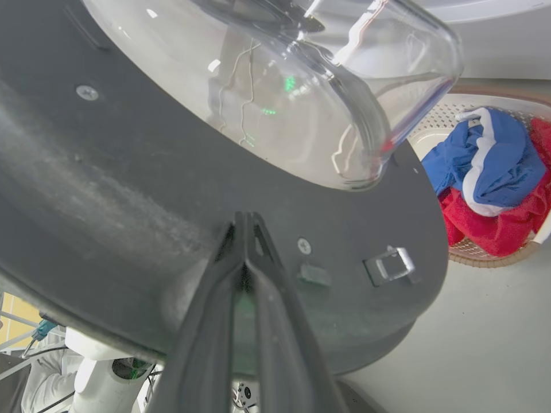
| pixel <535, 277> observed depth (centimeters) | 48 |
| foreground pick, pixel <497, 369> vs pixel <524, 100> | pixel <524, 100> |
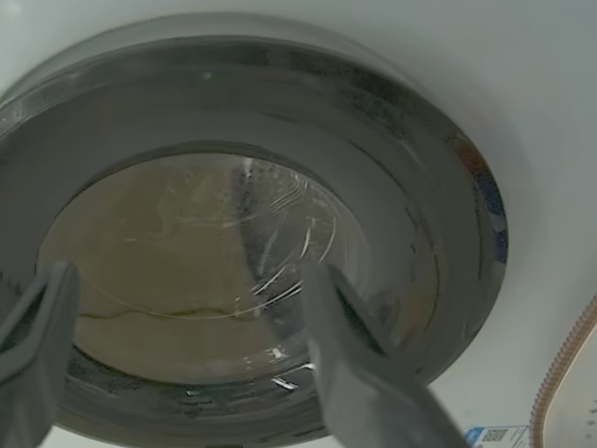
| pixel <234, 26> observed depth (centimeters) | 37 |
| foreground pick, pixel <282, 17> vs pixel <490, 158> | pixel <282, 17> |
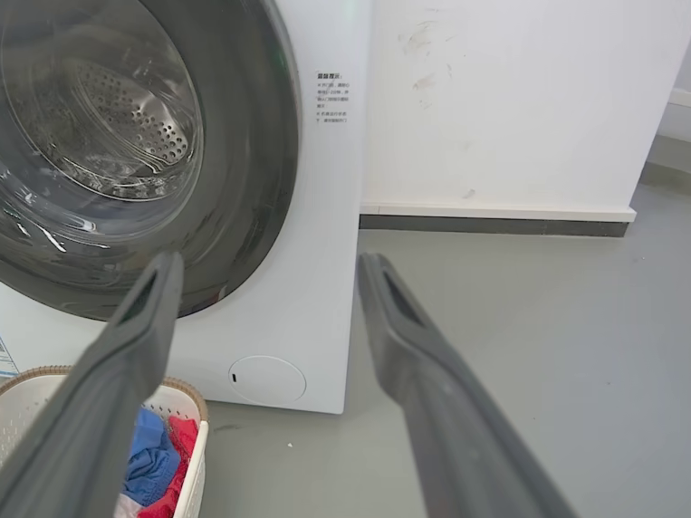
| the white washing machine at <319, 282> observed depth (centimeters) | 54 |
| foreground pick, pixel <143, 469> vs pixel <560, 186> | pixel <143, 469> |
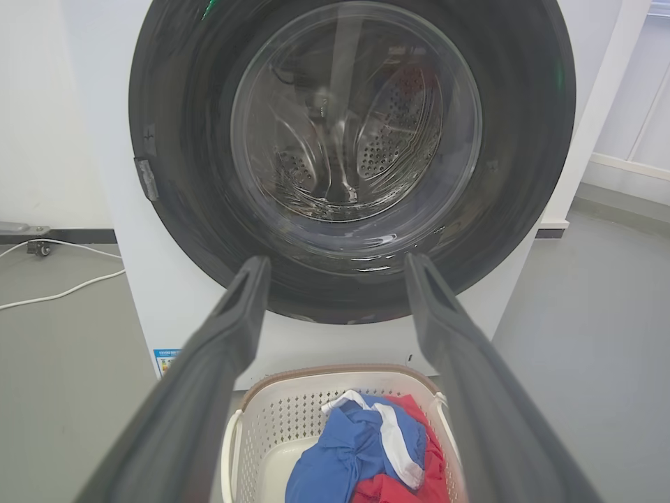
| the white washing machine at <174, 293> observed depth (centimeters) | 51 |
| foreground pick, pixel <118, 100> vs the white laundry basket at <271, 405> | pixel <118, 100> |
